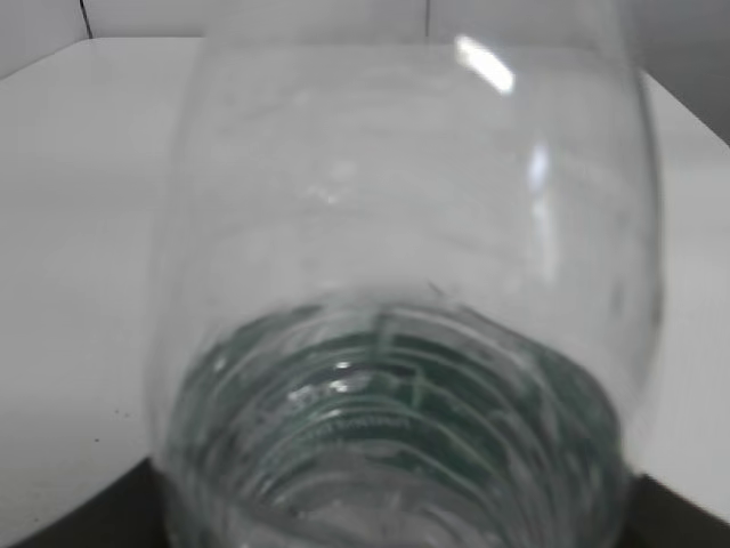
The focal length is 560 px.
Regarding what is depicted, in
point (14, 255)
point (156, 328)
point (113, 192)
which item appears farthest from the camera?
point (113, 192)

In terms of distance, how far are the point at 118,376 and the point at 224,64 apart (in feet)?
1.213

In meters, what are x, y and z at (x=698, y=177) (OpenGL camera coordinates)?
(0.197, 0.046, -0.335)

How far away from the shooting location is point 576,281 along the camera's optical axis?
252mm

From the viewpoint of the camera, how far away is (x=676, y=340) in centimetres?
22.4

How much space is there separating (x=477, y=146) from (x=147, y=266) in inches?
8.42

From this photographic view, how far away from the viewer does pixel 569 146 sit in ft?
1.193

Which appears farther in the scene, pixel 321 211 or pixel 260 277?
pixel 321 211

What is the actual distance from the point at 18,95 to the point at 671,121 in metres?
0.503

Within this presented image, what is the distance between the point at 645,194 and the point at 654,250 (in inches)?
2.21

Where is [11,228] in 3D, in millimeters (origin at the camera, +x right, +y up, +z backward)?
(-183, 14, -294)

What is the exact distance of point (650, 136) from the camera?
1.239 ft

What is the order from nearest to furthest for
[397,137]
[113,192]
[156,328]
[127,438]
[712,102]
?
[127,438]
[156,328]
[113,192]
[397,137]
[712,102]

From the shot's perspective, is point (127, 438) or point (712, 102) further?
point (712, 102)

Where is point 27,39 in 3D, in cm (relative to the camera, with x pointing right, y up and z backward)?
(-31.2, 19.9, -52.3)

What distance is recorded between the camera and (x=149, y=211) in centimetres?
30.7

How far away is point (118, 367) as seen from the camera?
21.4 centimetres

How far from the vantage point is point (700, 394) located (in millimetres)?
202

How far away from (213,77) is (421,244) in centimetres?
30.1

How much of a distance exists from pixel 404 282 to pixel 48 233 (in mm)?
186

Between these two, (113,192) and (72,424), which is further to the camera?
(113,192)

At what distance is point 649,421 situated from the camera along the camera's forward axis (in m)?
0.191

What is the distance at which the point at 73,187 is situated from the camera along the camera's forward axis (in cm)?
32.9
